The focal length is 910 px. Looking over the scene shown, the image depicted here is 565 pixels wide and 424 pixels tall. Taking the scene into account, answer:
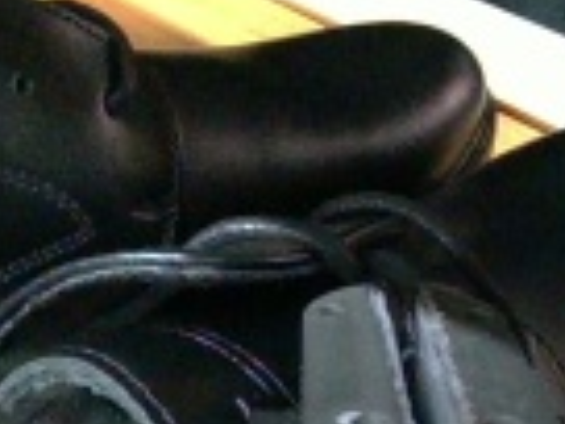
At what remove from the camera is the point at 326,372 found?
0.272 feet

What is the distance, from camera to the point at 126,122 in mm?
186

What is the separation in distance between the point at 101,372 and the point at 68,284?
0.04 meters

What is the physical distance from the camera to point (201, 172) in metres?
0.20

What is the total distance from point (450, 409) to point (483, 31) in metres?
0.32

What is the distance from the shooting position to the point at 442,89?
25.4 centimetres

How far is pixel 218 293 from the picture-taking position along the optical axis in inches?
5.40

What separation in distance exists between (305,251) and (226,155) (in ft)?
0.25

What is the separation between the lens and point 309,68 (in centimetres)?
24.0

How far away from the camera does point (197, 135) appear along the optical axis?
204 millimetres

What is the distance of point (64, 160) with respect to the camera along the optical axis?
0.17m

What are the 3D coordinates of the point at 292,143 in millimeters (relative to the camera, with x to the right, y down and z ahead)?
(3, -16, 220)

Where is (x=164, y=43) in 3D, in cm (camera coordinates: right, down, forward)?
(-4.6, -6.5, 36.2)

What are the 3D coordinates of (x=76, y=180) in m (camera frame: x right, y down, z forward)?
(-0.039, -0.006, 0.174)

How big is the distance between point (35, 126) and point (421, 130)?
0.365 ft

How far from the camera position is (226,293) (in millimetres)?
137

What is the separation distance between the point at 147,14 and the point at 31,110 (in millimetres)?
218
